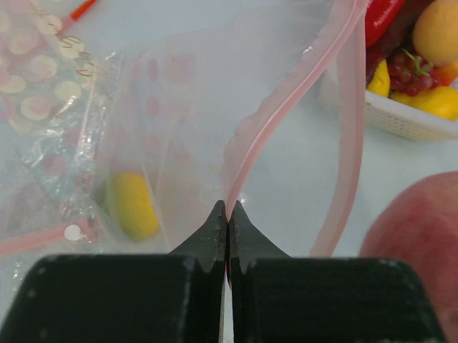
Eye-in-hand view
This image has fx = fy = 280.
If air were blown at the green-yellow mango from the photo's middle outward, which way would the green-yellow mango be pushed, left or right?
Left
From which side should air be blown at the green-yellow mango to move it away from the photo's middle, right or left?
Right
